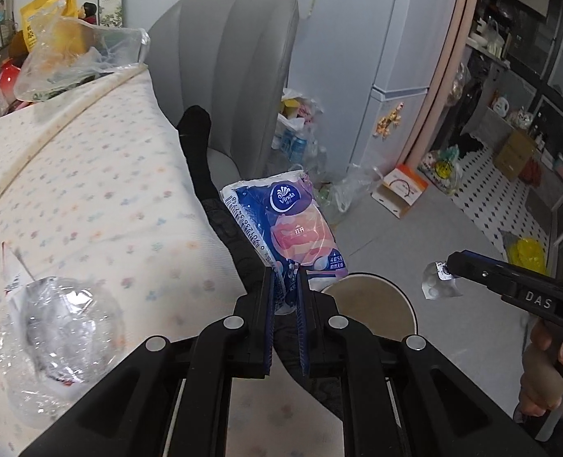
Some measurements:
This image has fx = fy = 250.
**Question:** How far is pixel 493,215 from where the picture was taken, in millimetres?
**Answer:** Along the camera's viewing axis, pixel 493,215 is 1287 mm out.

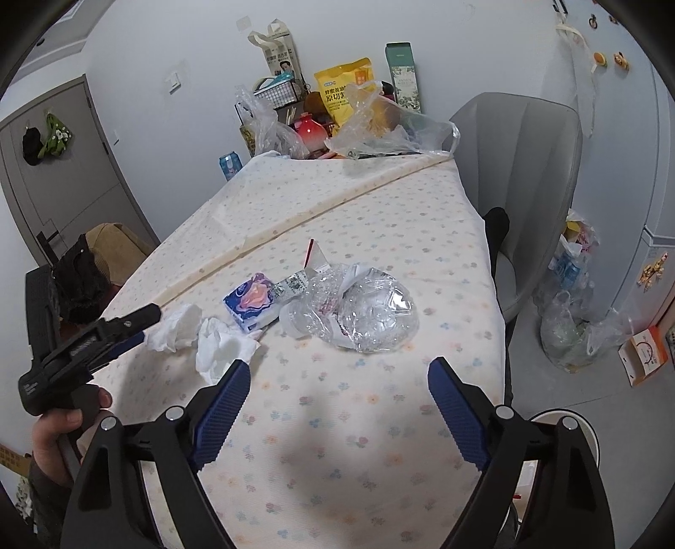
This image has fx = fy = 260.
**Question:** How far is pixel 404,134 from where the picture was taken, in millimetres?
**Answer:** Along the camera's viewing axis, pixel 404,134 is 503 mm out.

